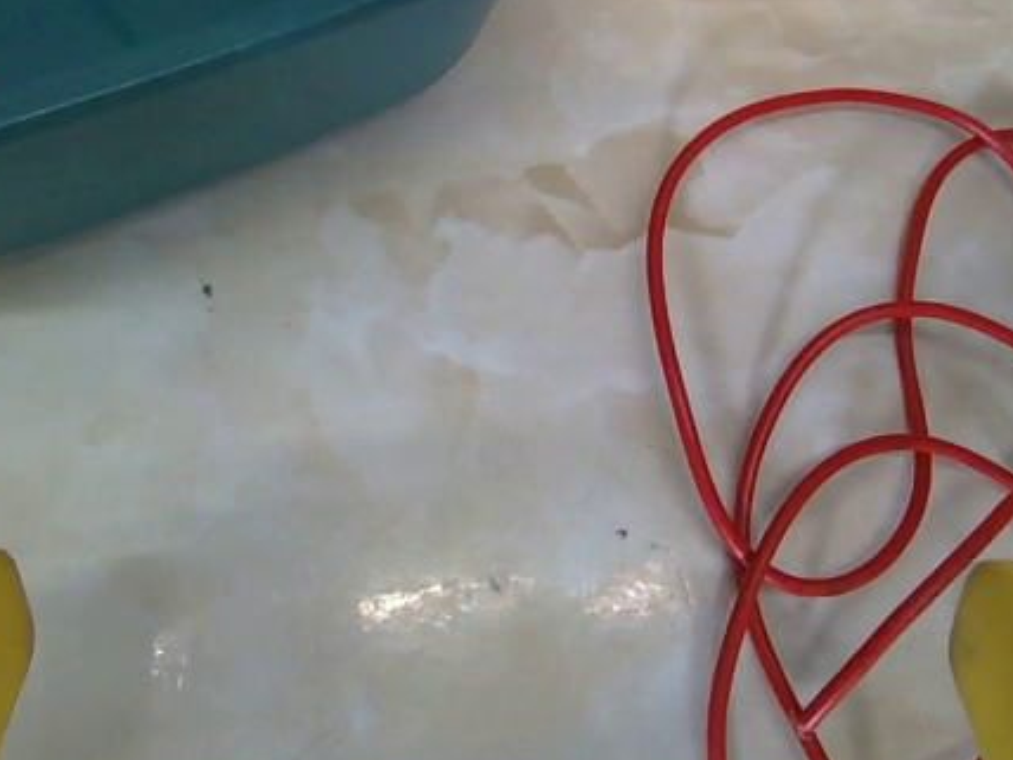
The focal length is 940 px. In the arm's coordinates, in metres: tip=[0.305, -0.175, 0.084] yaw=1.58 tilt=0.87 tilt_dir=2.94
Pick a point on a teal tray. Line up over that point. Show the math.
Teal tray: at (107, 102)
Going straight down, the gripper lands at: (385, 619)
Offset right in the image ~ -0.046 m
Offset up in the image ~ 0.053 m
Image right, in the arm's axes = (cos(yaw), sin(yaw)) = (cos(1.58), sin(1.58)) = (-0.009, 1.000)
Image up, in the arm's axes = (-sin(yaw), cos(yaw)) = (-1.000, -0.009)
Move = offset right * image right + offset up * image up = -0.046 * (-0.009, 1.000) + 0.053 * (-1.000, -0.009) = (-0.053, -0.046) m
New position = tip + move = (0.305, -0.175) + (-0.053, -0.046) = (0.252, -0.221) m
Length of the move = sqrt((-0.053)**2 + (-0.046)**2) = 0.070 m
Lined up already (within 0.02 m)? 0.070 >= 0.02, so no
